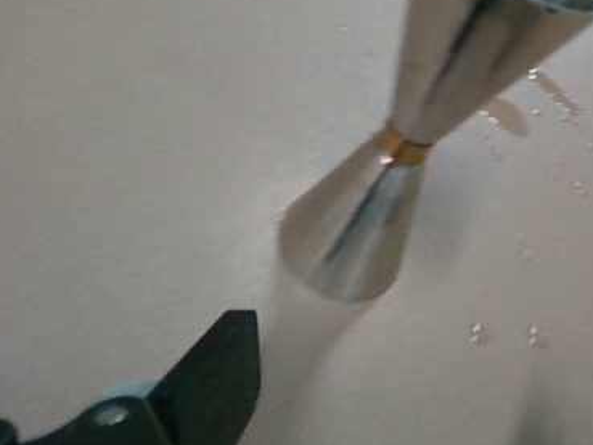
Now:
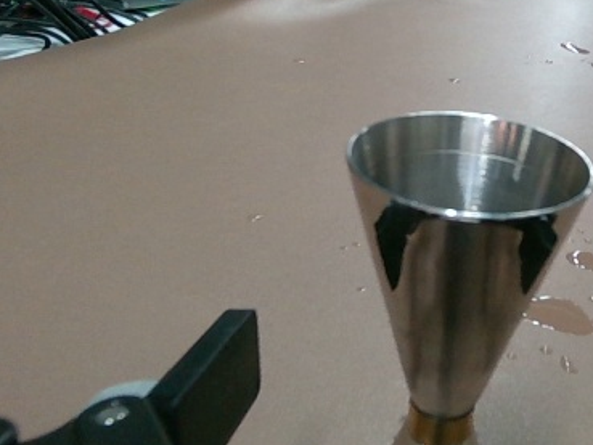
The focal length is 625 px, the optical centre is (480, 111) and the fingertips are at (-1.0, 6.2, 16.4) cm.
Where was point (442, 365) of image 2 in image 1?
[426, 100]
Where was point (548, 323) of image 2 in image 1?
[494, 116]
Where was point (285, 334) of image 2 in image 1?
[268, 39]
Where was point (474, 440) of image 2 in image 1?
[423, 170]
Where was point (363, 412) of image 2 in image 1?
[324, 123]
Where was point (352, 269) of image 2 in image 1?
[339, 7]
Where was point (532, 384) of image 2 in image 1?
[464, 156]
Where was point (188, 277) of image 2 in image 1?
out of view
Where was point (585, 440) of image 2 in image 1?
[492, 209]
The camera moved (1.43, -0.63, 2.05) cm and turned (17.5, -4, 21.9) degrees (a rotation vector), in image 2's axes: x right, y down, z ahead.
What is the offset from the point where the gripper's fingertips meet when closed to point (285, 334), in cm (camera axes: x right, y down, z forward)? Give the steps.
Same point in image 1: (268, 39)
Lens distortion: small
Corrected for the turn = (268, 39) rotated by (-17.5, 4, -21.9) degrees = (334, 304)
Shift in x = 334 − 285 = 49 px
Pixels from centre = 334 − 480 = -146 px
Depth = (focal length × move right − pixels from centre × move ahead) ÷ shift = (625 × 1.43 − (-146) × 2.05) ÷ 49 = (893.75 − (-299.3)) ÷ 49 = 1193.05 ÷ 49 = 24.3 cm
Right of the camera ≈ -7.7 cm
Down from the camera ≈ 8.8 cm
From the fingertips = (right, down, depth) − fingertips = (-7.7, 8.8, 24.3) − (-1.0, 6.2, 16.4) = (-6.7, 2.6, 7.9) cm
If I closed now, would that point be between the fingertips? no
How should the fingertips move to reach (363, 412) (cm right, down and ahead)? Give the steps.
Same point in image 1: (324, 123)
Lens distortion: small
Corrected for the turn = (324, 123) rotated by (-17.5, 4, -21.9) degrees = (414, 369)
Shift in x = 414 − 363 = 51 px
Pixels from centre = 414 − 480 = -66 px
Depth = (focal length × move right − pixels from centre × move ahead) ÷ shift = (625 × 1.43 − (-66) × 2.05) ÷ 51 = (893.75 − (-135.3)) ÷ 51 = 1029.05 ÷ 51 = 20.2 cm
Right of the camera = (x − centre x) × depth ÷ focal length = (363 − 480) × 20.2 ÷ 625 = -3.8 cm
Down from the camera = (y − centre y) × depth ÷ focal length = (412 − 111) × 20.2 ÷ 625 = 9.7 cm
From the fingertips = (right, down, depth) − fingertips = (-3.8, 9.7, 20.2) − (-1.0, 6.2, 16.4) = (-2.8, 3.5, 3.8) cm
If I closed now, would that point be between the fingertips? no
